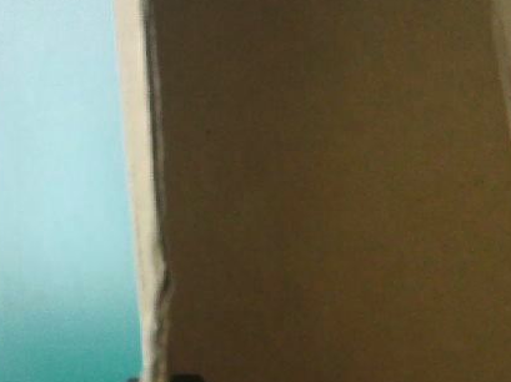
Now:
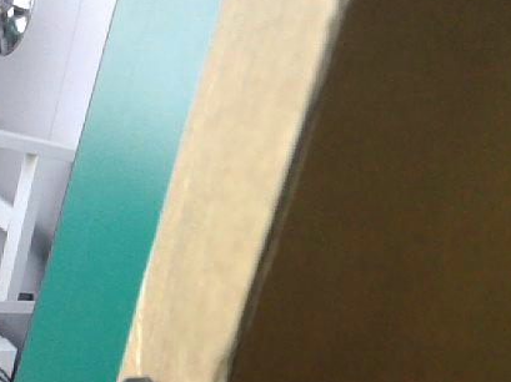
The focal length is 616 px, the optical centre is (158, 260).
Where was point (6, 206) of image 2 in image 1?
out of view
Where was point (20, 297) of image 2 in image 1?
out of view
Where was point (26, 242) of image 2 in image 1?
out of view
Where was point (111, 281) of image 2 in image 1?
out of view
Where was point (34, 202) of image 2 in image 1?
out of view
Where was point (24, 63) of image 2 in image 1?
out of view
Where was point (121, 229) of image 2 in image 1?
out of view
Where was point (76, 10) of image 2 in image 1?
out of view
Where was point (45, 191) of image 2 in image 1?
out of view
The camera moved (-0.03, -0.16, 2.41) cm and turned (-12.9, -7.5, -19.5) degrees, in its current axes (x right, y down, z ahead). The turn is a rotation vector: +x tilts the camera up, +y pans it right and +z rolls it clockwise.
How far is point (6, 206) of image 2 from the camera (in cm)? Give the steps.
Same point in image 1: out of view, so can't triangulate
Depth by eye ≈ 258.4 cm
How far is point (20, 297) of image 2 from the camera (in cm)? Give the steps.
Same point in image 1: out of view, so can't triangulate
Depth by eye ≈ 261.2 cm
